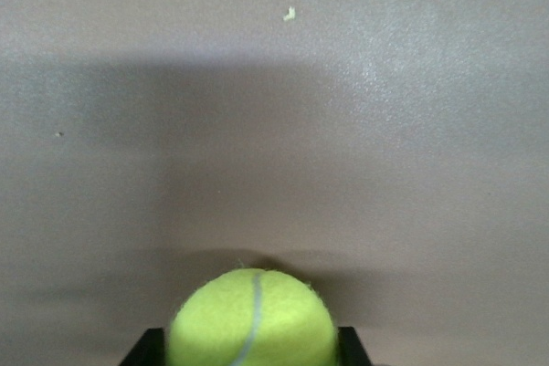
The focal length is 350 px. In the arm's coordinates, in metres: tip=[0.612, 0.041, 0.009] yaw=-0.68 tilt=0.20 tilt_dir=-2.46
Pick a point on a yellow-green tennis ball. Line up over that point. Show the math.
Yellow-green tennis ball: pixel (252, 351)
Spot straight below the gripper: (253, 322)
Offset right in the image: about 0.004 m
Offset up in the image: about 0.025 m, ignoring height (the point only appears below the landing spot because of the viewpoint)
Image right, in the arm's axes = (cos(yaw), sin(yaw)) = (cos(-0.68), sin(-0.68)) = (0.778, -0.629)
Image up, in the arm's axes = (-sin(yaw), cos(yaw)) = (0.629, 0.778)
Move = offset right * image right + offset up * image up = 0.004 * (0.778, -0.629) + 0.025 * (0.629, 0.778) = (0.019, 0.017) m
Goal = tip + move = (0.612, 0.041) + (0.019, 0.017) = (0.631, 0.058) m
Distance to move = sqrt(0.019^2 + 0.017^2) = 0.025 m
Already lined up (within 0.02 m)? 0.025 >= 0.02, so no
